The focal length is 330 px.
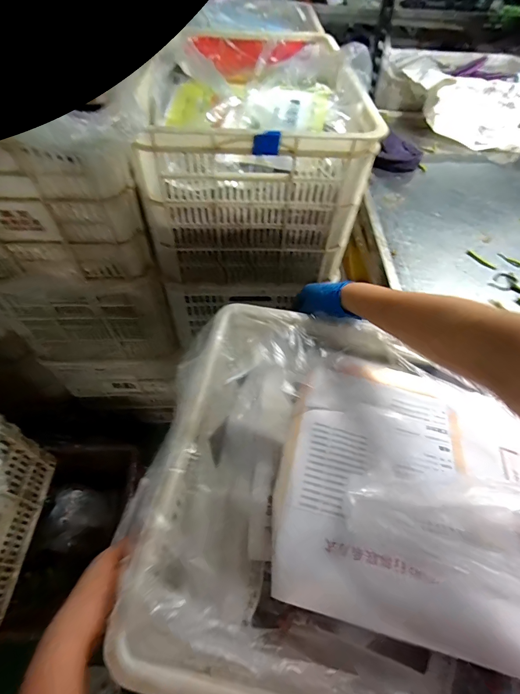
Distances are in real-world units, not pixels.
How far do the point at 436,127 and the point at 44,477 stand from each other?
1.597m

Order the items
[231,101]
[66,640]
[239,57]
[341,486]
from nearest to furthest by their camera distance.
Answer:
[66,640], [341,486], [231,101], [239,57]

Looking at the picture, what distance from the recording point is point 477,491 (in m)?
0.332

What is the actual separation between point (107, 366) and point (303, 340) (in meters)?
0.783

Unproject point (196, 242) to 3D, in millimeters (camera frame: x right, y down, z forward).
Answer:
(-127, -210, 672)

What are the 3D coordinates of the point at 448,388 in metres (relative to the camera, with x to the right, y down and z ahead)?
(0.256, 0.057, 0.454)

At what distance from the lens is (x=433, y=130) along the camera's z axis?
3.700 feet

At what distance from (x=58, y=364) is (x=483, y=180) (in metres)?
1.388

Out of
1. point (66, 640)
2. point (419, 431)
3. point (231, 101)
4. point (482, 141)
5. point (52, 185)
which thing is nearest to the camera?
point (66, 640)

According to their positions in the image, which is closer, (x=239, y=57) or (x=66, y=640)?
(x=66, y=640)

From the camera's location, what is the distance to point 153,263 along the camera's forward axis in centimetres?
76.3

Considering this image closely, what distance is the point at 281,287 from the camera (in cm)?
77.7

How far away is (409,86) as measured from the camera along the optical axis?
1.197 metres

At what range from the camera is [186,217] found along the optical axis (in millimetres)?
626

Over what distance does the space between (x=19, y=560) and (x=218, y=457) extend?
0.755 m

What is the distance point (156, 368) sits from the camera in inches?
41.06

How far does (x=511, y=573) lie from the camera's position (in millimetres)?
276

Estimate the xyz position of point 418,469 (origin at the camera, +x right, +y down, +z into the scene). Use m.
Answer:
(0.178, 0.138, 0.376)

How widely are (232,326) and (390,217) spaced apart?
58.3 centimetres

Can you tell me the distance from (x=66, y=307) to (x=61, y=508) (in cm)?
60.6

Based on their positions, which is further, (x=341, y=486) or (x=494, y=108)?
(x=494, y=108)

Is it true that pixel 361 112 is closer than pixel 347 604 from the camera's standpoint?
No

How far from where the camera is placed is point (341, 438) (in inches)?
15.49
